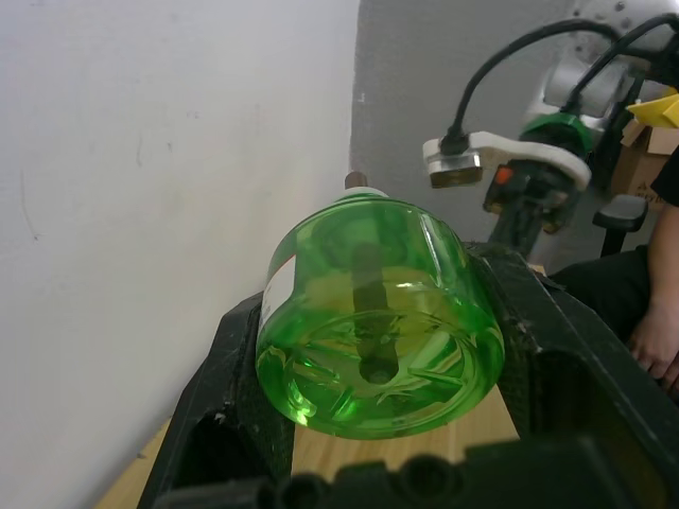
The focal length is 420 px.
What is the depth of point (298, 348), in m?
0.070
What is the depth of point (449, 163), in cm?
25.6
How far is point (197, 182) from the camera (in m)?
0.367
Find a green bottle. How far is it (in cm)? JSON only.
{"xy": [380, 345], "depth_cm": 7.2}
